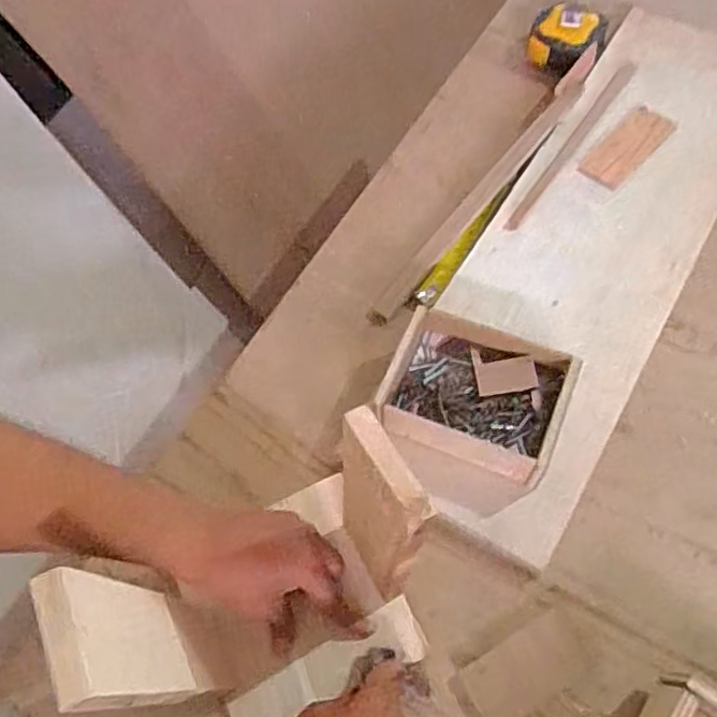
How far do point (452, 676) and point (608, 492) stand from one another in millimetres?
196

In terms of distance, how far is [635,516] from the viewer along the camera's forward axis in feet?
1.86

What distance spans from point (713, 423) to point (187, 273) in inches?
31.14

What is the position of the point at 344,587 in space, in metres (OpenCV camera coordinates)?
(-0.011, 0.177, 0.528)

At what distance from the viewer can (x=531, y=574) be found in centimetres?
54.3

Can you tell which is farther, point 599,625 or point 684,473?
point 684,473

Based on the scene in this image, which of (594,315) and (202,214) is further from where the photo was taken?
(202,214)

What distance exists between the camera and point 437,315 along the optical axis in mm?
605

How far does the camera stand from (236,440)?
0.62 m

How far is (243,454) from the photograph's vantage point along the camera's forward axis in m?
0.61

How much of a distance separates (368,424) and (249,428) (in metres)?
0.28

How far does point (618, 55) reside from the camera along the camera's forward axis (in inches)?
30.96

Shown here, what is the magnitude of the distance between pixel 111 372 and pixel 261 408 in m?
0.49

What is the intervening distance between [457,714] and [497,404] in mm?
238

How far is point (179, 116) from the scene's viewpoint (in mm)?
1253

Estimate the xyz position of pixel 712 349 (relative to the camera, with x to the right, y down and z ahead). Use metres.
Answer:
(0.329, -0.008, 0.637)

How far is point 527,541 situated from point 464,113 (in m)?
0.49

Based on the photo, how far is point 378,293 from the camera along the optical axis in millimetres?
670

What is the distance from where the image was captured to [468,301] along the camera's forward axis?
658 millimetres

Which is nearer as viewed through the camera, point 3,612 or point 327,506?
point 327,506

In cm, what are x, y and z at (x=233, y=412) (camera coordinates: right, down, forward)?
(-11.5, 5.0, 62.9)

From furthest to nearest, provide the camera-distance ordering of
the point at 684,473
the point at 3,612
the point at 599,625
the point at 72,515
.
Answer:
the point at 3,612, the point at 684,473, the point at 599,625, the point at 72,515

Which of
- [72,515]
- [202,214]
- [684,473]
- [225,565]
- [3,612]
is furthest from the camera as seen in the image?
[202,214]
